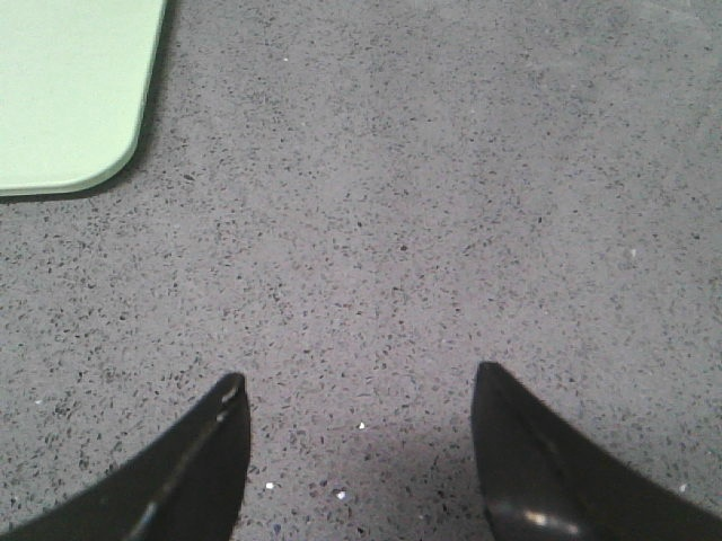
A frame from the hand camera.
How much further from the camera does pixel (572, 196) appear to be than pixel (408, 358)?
5.2 cm

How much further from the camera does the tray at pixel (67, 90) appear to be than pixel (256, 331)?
9.0 cm

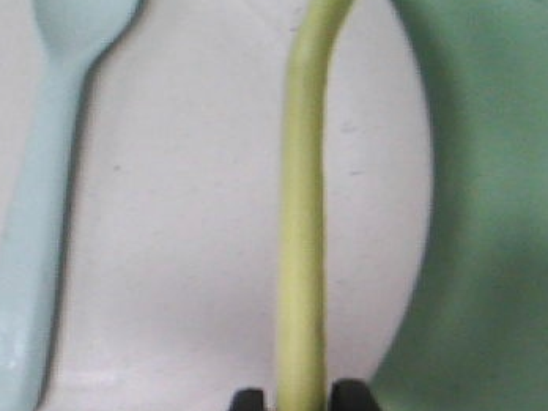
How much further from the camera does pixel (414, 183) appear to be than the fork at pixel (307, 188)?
9.7 cm

